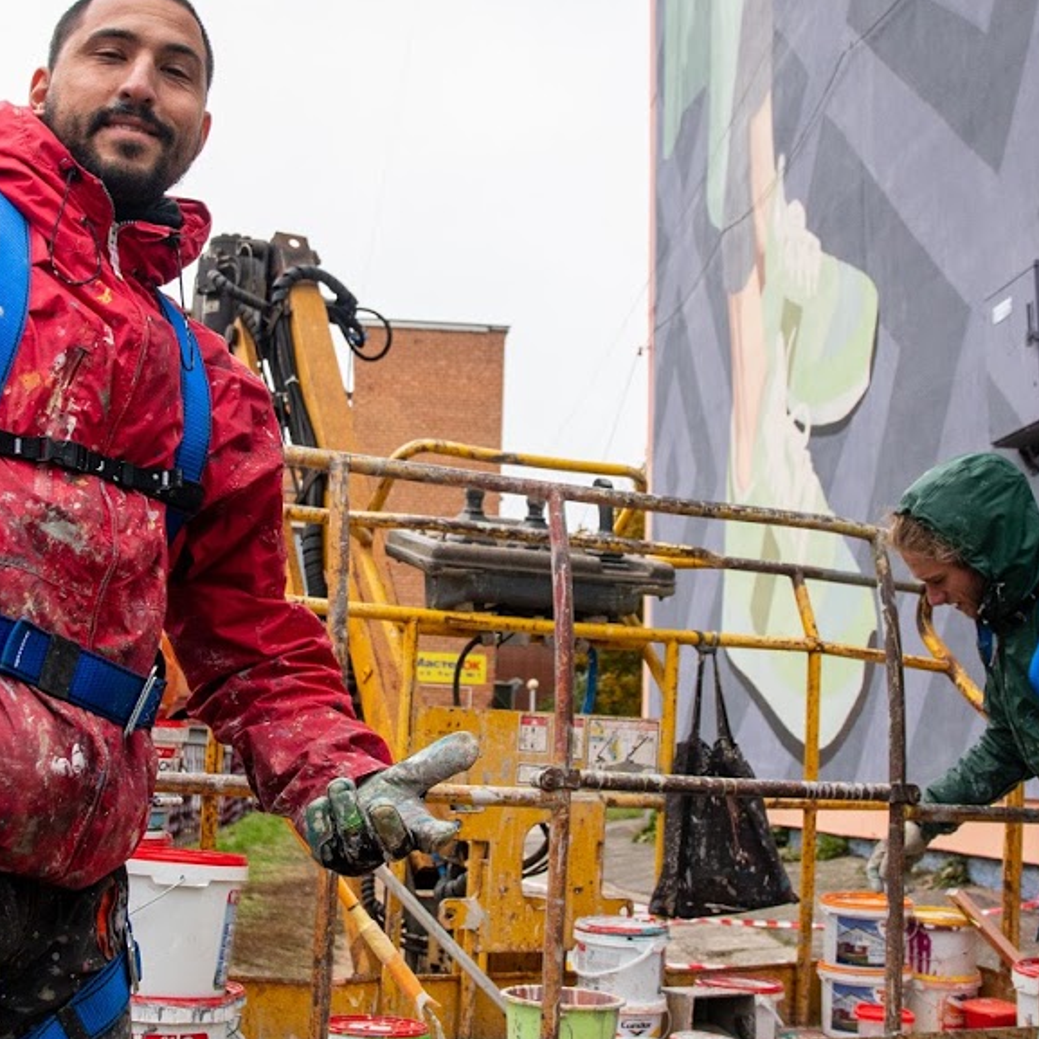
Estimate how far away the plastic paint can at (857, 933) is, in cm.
501.2
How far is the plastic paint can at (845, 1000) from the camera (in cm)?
493.0
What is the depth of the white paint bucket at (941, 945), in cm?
525.8
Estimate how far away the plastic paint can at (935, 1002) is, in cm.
500.4
